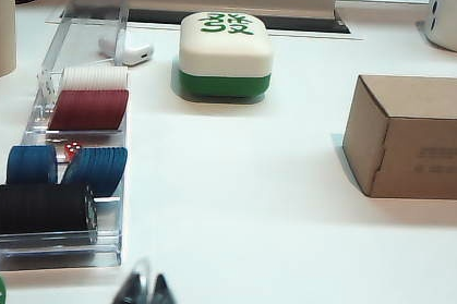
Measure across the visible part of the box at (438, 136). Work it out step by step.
Physical size ≈ 8.8 cm
Opposite edges: (437, 197), (440, 78)
Size in the image = √((440 - 437)² + (197 - 78)²) = 119 px
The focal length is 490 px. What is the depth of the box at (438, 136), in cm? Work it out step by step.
Depth = focal length · physical size / size in the image = 490 · 8.8 / 119 = 36.2 cm
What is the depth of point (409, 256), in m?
0.309
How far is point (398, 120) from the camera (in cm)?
32.6
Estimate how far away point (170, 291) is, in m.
0.278
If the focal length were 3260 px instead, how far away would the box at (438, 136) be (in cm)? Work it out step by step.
Depth = focal length · physical size / size in the image = 3260 · 8.8 / 119 = 241.1 cm
